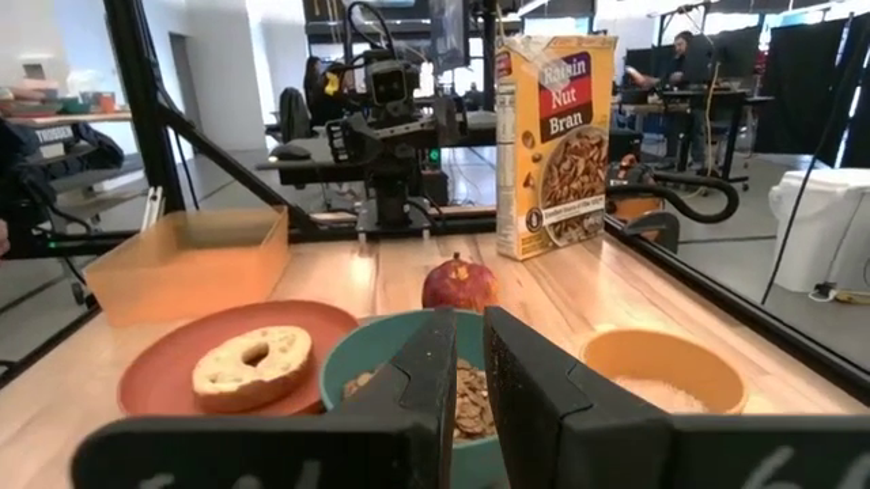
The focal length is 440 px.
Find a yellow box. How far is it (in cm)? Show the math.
Pixel: (553, 69)
Edges: (555, 37), (555, 247)
Size in the image = 247 − 37 = 210 px
Real size ≈ 29.7 cm
Distance = focal length × real size ÷ size in the image = 440 × 29.7 ÷ 210 = 62.2 cm
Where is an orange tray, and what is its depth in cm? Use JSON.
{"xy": [155, 389], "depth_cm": 36.0}
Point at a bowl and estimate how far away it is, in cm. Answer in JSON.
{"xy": [639, 353], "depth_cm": 26.2}
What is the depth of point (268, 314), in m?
0.462
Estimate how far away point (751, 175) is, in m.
4.977
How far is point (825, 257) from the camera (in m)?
2.333
